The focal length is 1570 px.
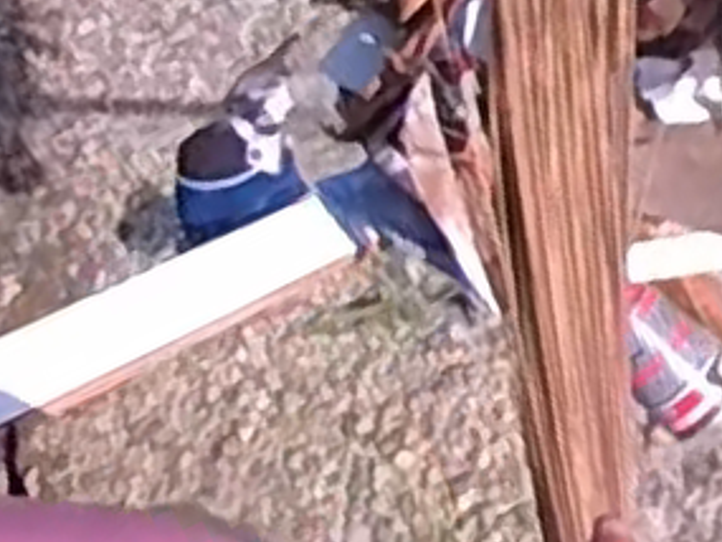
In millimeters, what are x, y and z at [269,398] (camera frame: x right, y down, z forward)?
(-90, 127, 1559)

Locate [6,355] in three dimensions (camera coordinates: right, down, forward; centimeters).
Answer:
(-15.1, 3.6, 67.7)

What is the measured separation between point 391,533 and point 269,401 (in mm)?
180

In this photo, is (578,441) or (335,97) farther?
(335,97)

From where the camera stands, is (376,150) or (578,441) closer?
(578,441)

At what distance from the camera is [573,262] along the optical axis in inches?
27.82

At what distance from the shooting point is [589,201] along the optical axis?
71.8 centimetres

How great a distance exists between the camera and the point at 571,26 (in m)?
0.748

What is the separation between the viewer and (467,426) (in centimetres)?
152.4

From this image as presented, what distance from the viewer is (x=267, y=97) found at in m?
0.786

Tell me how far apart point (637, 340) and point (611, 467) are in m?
0.095

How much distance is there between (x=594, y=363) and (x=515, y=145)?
0.362 ft

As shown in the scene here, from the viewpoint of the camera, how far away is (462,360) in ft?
5.082

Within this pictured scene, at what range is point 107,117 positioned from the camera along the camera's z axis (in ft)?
5.465

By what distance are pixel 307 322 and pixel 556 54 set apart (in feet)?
2.839

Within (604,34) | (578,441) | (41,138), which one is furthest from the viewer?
(41,138)

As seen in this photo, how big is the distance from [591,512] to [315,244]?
0.651ft

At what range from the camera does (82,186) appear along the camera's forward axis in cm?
164.6

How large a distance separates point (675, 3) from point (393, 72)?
13.9 cm

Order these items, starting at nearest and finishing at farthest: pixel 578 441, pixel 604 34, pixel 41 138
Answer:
pixel 578 441, pixel 604 34, pixel 41 138

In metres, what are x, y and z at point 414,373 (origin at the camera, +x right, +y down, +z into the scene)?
(0.053, 0.102, 1.550)

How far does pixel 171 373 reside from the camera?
157.5 cm
